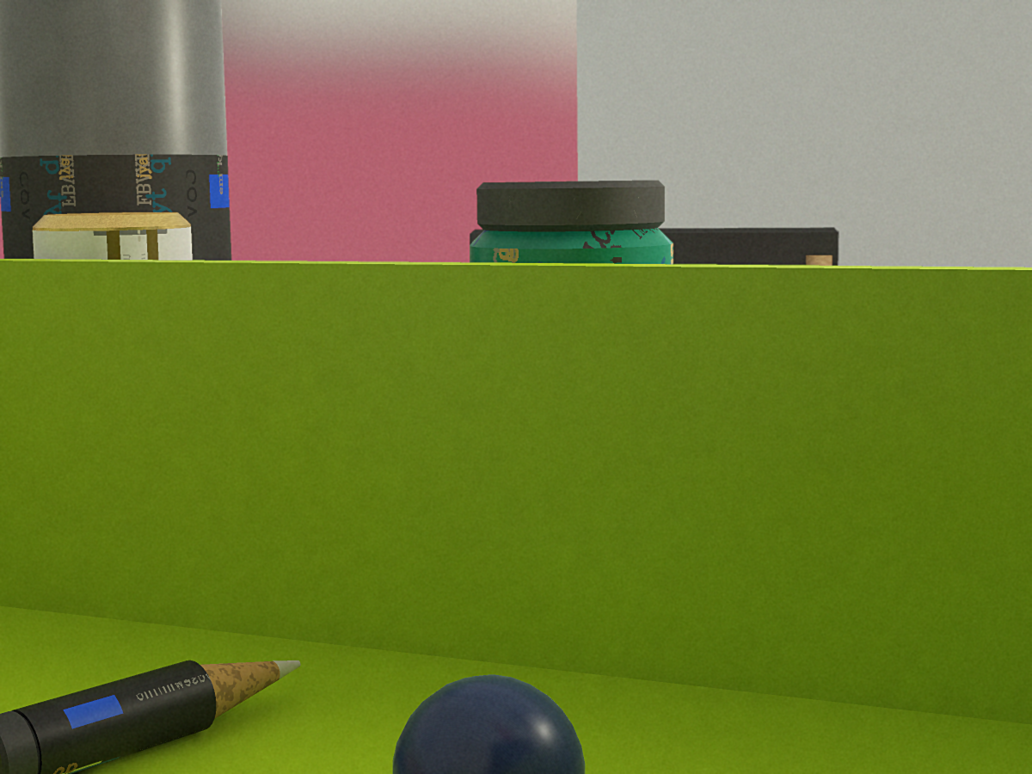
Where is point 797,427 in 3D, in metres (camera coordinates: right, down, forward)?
(0.075, 0.011, 0.398)

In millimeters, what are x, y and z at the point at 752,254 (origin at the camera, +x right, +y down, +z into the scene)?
(263, -148, 1662)

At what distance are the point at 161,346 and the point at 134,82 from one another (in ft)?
0.43

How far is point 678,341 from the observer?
1.336 ft

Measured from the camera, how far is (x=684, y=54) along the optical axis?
204.24 inches

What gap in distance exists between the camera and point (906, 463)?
389 millimetres

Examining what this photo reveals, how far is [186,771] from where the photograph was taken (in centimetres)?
36.2

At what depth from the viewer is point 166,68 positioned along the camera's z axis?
55.7cm

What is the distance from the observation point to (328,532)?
0.46 m

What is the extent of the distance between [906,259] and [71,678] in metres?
4.15

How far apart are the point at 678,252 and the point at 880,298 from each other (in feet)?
4.29

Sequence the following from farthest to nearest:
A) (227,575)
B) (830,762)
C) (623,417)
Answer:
(227,575) → (623,417) → (830,762)

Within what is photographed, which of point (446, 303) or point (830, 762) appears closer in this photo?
point (830, 762)

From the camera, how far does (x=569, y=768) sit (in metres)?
0.30

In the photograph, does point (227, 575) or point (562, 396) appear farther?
point (227, 575)

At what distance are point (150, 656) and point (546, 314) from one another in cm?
15.9

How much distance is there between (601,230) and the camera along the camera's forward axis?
0.45 metres

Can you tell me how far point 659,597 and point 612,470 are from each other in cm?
3.8

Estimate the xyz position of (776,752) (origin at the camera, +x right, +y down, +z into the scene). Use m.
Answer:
(0.064, 0.090, 0.369)

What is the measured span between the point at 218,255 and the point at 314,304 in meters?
0.15

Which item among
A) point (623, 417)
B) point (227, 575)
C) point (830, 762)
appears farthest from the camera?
point (227, 575)

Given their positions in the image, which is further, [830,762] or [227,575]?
[227,575]

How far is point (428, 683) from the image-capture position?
42.4 cm
